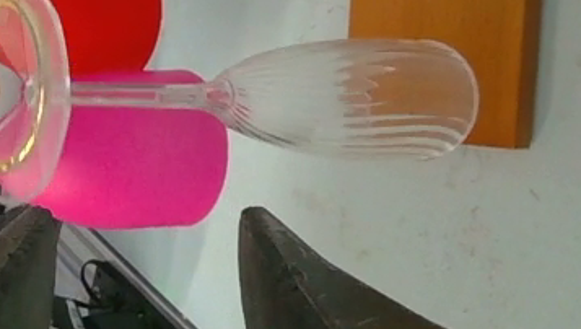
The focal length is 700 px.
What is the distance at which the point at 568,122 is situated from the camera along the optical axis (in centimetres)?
41.8

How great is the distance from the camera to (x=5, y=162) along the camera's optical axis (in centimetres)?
19.2

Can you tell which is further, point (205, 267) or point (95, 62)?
point (205, 267)

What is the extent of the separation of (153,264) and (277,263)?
60.1 cm

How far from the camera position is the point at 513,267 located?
442 millimetres

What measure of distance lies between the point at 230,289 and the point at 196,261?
49 mm

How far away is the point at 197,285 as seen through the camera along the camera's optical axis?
0.642 meters

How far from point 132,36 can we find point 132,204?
0.321 ft

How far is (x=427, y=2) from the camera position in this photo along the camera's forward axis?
0.451 meters

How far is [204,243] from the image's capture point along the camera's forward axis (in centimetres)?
63.3

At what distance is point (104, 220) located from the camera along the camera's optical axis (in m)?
0.329

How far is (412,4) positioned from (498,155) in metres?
0.106

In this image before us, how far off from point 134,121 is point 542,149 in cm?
23.9

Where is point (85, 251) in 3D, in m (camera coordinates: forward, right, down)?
(0.762, -0.229, 0.098)

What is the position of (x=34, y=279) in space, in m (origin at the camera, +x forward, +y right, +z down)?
(0.110, -0.042, 0.019)

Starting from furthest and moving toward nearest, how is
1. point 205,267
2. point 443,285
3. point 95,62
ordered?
1. point 205,267
2. point 443,285
3. point 95,62

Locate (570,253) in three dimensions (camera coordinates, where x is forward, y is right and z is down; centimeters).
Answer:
(42.1, 14.8, 4.8)

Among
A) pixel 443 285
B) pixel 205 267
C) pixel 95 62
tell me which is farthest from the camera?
pixel 205 267

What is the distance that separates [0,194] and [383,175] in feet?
1.097

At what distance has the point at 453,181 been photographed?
46.6cm

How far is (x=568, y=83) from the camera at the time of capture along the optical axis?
417 mm

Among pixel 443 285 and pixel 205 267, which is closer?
pixel 443 285
